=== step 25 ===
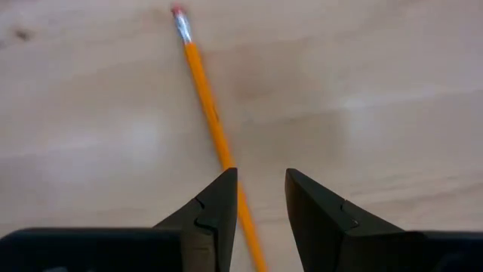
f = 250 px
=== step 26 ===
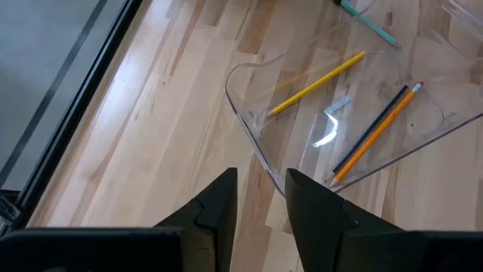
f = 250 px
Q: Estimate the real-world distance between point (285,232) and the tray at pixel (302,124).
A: 5.9 inches
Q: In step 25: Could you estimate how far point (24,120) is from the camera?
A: 6.0 inches
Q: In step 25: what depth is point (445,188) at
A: 6.0 inches
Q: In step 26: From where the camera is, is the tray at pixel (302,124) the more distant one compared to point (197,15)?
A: No
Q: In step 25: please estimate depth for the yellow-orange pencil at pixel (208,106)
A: 5.8 inches
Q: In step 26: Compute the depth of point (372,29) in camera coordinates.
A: 14.9 inches
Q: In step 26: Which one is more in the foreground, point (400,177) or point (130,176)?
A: Point (400,177)
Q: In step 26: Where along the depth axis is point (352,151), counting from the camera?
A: 12.9 inches
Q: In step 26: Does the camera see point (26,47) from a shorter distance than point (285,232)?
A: No
